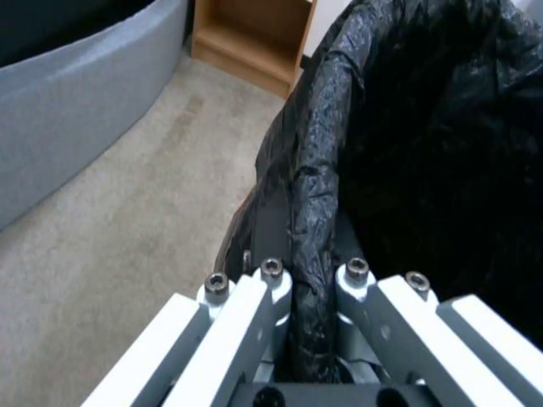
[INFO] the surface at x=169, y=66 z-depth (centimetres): 86.4
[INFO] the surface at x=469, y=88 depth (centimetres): 17.2
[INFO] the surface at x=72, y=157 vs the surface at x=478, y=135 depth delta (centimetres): 36.1
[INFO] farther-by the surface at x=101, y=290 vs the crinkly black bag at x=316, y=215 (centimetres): 36.4
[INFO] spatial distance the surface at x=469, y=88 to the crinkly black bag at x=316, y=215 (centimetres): 14.5
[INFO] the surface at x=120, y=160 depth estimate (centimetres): 63.4
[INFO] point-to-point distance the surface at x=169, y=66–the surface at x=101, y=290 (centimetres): 59.3
